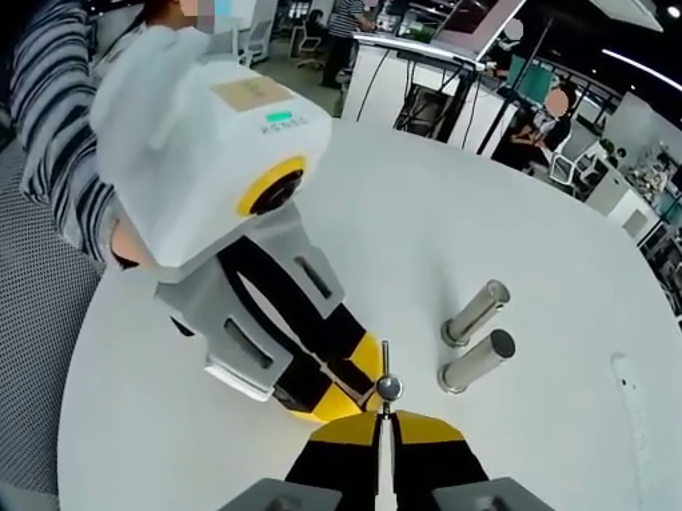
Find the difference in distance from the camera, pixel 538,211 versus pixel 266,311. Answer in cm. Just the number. 21
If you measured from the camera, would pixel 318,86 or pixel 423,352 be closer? pixel 423,352
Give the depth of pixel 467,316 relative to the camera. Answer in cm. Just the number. 19
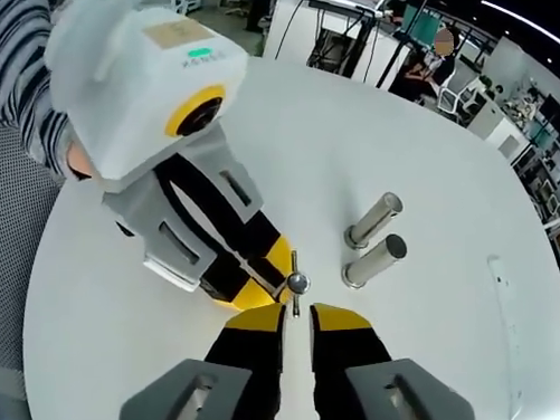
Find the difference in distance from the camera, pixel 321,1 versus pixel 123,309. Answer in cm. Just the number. 22
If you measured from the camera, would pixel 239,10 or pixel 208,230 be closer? pixel 208,230
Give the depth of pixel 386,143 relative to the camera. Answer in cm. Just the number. 34
